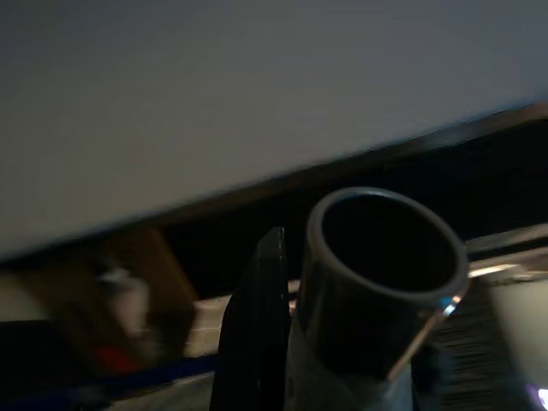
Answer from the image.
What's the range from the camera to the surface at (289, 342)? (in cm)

6 centimetres

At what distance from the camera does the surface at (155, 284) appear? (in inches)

32 inches

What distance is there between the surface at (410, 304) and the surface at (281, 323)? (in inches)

1 inch

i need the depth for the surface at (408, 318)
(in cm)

5 centimetres

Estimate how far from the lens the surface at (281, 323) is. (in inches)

3 inches

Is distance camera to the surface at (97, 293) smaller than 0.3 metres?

Nope

